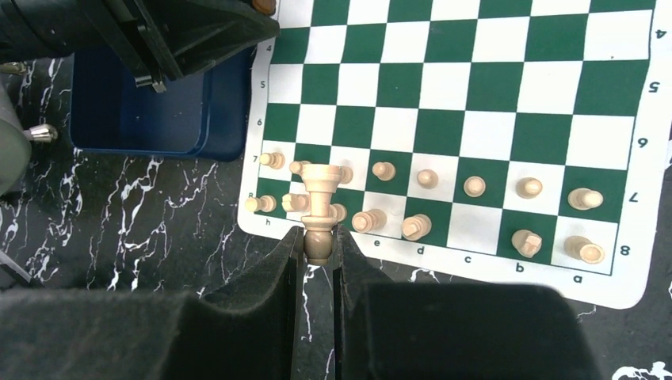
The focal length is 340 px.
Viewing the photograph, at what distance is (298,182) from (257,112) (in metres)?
0.084

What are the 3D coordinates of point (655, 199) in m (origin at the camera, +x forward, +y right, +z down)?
(0.228, 0.214, 0.004)

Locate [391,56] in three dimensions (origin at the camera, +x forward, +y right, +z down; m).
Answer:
(0.294, 0.047, -0.118)

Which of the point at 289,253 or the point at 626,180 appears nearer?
the point at 289,253

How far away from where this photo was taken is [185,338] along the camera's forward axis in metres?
0.036

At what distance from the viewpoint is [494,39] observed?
0.264 m

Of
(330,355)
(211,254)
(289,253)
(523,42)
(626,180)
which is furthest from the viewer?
(211,254)

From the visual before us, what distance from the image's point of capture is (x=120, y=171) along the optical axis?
0.418 metres

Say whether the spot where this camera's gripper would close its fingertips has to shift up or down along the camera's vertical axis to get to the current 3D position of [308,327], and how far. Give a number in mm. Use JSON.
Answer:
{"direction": "down", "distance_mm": 109}

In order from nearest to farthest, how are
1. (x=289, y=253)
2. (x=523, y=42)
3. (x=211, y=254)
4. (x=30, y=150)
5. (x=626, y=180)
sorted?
(x=289, y=253) < (x=626, y=180) < (x=523, y=42) < (x=211, y=254) < (x=30, y=150)

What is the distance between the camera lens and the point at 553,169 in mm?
249

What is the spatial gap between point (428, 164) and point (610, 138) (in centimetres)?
12.5

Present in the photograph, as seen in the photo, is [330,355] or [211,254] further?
[211,254]

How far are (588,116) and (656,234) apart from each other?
9.1 cm

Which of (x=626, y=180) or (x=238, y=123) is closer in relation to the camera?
(x=626, y=180)

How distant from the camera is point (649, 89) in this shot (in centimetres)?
22.9

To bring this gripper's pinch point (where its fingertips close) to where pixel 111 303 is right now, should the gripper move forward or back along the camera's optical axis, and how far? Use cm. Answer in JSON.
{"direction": "back", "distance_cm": 11.7}

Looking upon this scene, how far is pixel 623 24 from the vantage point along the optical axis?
0.235m

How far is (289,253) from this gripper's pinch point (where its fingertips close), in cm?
4.2

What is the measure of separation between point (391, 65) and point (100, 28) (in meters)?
0.208

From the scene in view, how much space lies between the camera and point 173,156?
32.6cm

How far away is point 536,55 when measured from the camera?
25.3cm

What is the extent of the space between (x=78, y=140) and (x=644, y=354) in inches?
20.93

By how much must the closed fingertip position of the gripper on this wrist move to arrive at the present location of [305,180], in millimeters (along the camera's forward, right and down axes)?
(-6, -5, -23)

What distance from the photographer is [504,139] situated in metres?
0.262

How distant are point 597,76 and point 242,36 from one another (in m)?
0.253

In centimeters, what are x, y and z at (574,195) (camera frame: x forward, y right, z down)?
(23.9, 16.7, 0.2)
